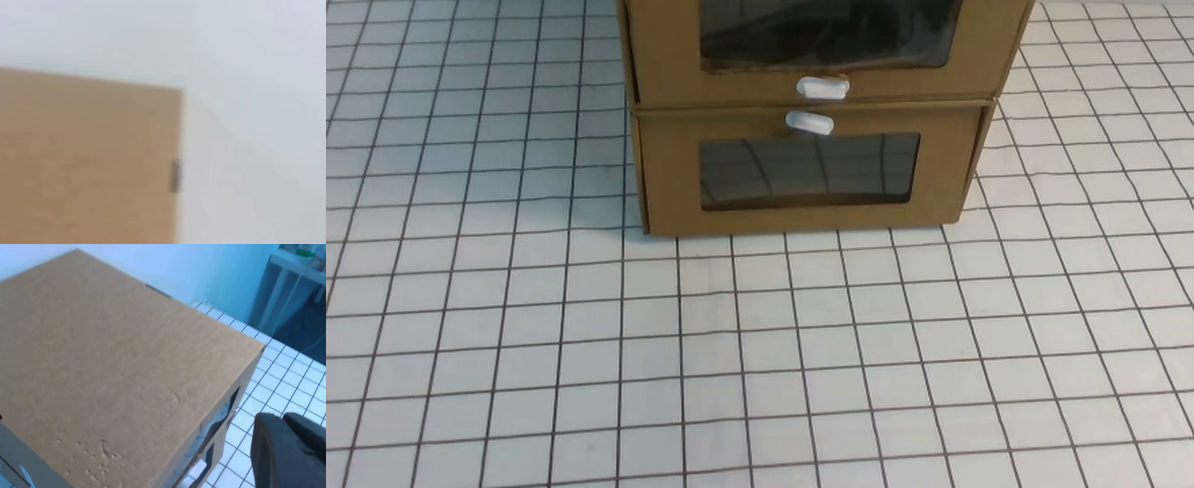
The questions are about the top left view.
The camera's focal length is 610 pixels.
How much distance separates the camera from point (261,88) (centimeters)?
59.2 centimeters.
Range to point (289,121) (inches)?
23.9 inches.
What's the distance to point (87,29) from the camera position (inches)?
22.8 inches.
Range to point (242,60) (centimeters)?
58.2 centimeters.
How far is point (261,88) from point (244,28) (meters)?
0.062 meters.
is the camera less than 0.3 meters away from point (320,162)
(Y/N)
N.
